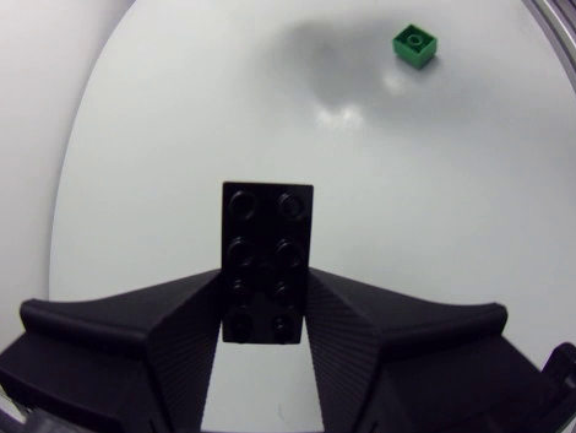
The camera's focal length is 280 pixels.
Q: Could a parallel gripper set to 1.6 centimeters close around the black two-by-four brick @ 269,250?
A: No.
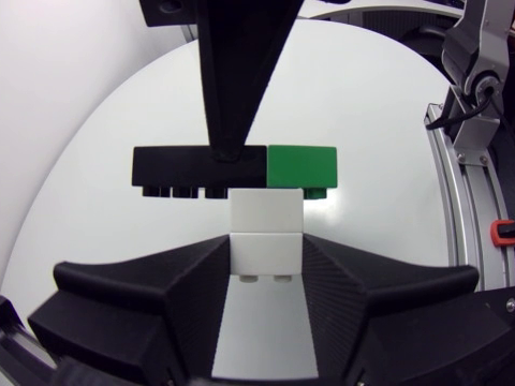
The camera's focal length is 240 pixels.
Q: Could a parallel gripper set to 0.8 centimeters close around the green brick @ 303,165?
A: No.
